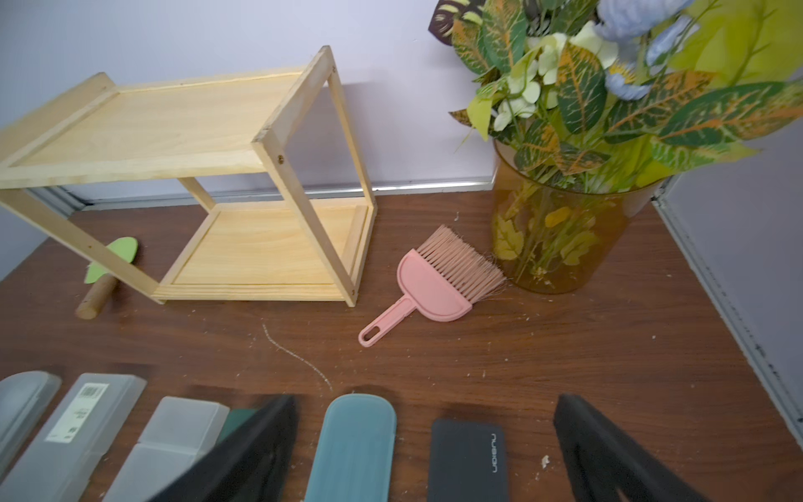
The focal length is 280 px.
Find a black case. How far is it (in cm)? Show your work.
Pixel: (466, 460)
Opposite edges: (429, 460), (507, 460)
Apparent size = 507 - 429 = 78 px
Physical size ≈ 6.9 cm
Distance = focal length · physical size / apparent size = 280 · 6.9 / 78 = 24.8 cm
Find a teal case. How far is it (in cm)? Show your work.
Pixel: (356, 444)
Opposite edges: (317, 445), (393, 455)
Apparent size = √((393 - 317)² + (455 - 445)²) = 77 px
Physical size ≈ 7.9 cm
Distance = focal length · physical size / apparent size = 280 · 7.9 / 77 = 28.7 cm
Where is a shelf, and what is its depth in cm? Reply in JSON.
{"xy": [143, 126], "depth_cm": 27.3}
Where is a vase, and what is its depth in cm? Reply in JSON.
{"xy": [561, 243], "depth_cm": 29.4}
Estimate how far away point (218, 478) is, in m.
0.063
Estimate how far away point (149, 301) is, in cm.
45.7
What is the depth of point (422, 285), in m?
0.395
